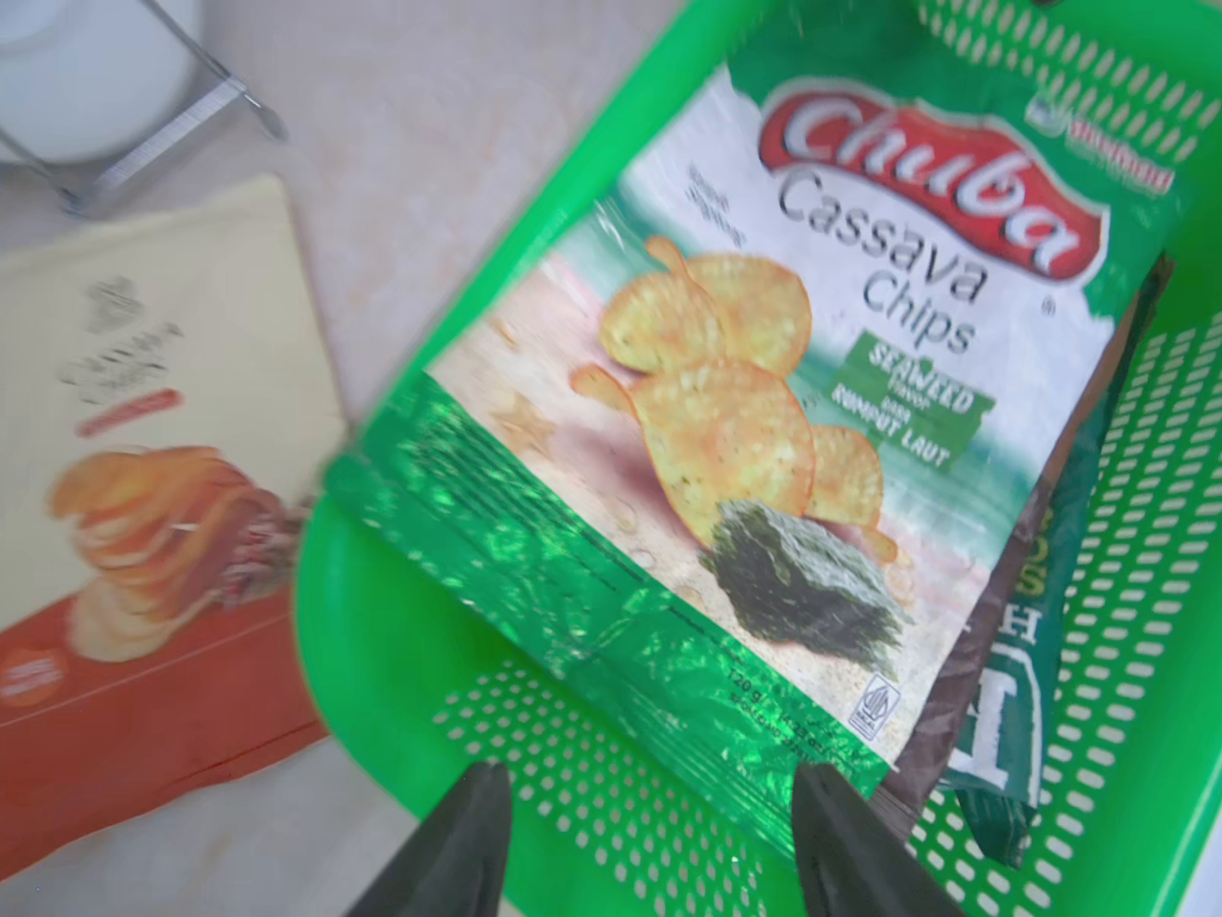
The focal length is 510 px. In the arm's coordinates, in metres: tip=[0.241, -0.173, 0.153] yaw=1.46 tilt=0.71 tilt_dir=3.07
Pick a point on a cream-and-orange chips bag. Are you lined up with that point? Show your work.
Cream-and-orange chips bag: at (135, 390)
Going straight down, the gripper lands at: (640, 717)
Offset right in the picture ≈ -0.251 m
Offset up in the picture ≈ 0.131 m
Picture right, in the arm's axes = (cos(yaw), sin(yaw)) = (cos(1.46), sin(1.46)) = (0.111, 0.994)
Picture up, in the arm's axes = (-sin(yaw), cos(yaw)) = (-0.994, 0.111)
Move = offset right * picture right + offset up * picture up = -0.251 * (0.111, 0.994) + 0.131 * (-0.994, 0.111) = (-0.158, -0.235) m
New position = tip + move = (0.241, -0.173) + (-0.158, -0.235) = (0.083, -0.408) m
Length of the move = sqrt((-0.158)^2 + (-0.235)^2) = 0.283 m
Lined up (within 0.02 m)? 0.283 >= 0.02, so no
